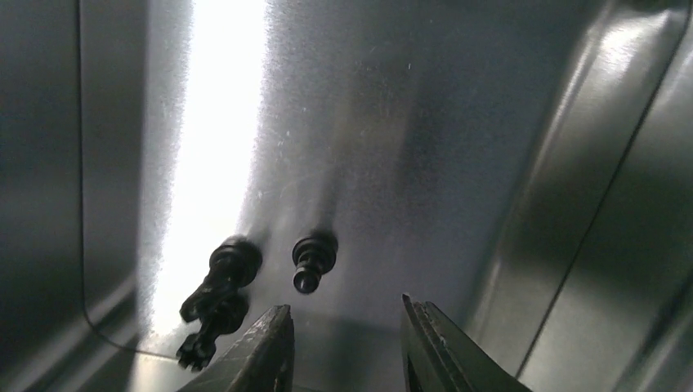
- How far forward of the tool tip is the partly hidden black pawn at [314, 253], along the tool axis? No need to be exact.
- 3 cm
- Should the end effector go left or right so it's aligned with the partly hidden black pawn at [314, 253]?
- Left
